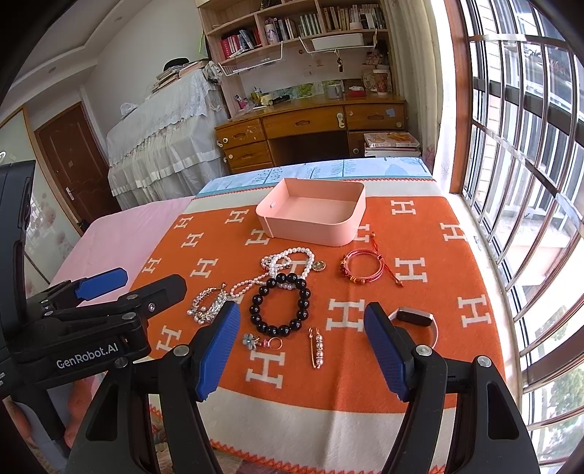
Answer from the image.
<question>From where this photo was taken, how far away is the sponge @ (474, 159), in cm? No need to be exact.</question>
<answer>Not visible</answer>
<question>Give a pixel on an empty pink tray, and its distance along the optical axis in cm.</question>
<answer>(343, 233), 33 centimetres</answer>
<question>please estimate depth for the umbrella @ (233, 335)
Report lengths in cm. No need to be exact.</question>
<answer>Not in this picture</answer>
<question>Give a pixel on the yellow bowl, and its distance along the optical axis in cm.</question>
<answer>Yellow bowl not visible</answer>
<question>Locate the orange blanket and estimate the distance from the camera (cm).</question>
<answer>(431, 303), 25 centimetres</answer>
